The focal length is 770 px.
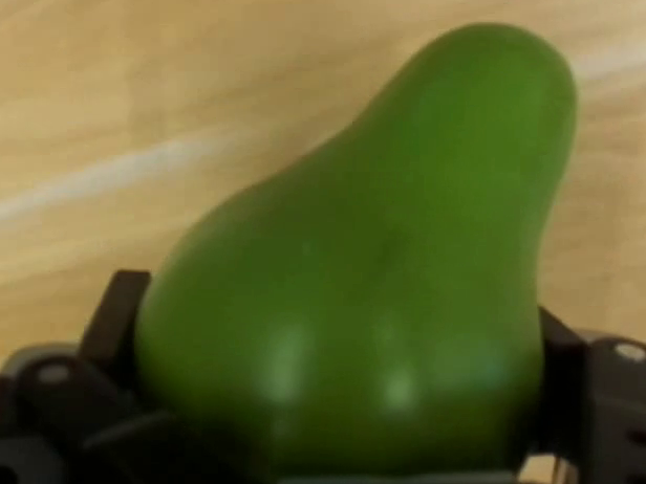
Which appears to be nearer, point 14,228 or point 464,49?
point 464,49

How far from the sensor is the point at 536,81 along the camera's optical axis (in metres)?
0.148

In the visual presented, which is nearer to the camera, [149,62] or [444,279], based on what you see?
[444,279]

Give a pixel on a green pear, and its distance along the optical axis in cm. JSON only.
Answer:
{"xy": [367, 303], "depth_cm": 11.3}

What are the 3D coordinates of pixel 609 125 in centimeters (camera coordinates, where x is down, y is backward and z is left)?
(-2.5, -18.1, -6.0)

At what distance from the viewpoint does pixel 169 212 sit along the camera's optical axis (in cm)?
18.5

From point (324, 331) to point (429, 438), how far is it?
0.021m

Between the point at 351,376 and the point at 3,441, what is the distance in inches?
1.93

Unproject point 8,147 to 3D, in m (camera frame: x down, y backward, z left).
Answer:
(-0.023, -0.177, 0.075)

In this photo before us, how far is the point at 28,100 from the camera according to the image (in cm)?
17.4

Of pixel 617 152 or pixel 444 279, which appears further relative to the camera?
pixel 617 152

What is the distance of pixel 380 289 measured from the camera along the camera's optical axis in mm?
115

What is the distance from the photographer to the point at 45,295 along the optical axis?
0.189m

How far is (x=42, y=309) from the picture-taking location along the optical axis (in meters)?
0.189

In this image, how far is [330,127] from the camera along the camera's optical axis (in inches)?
7.19

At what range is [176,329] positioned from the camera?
11.6cm

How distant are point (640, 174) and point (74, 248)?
5.14 inches

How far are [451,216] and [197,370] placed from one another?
4.7 cm
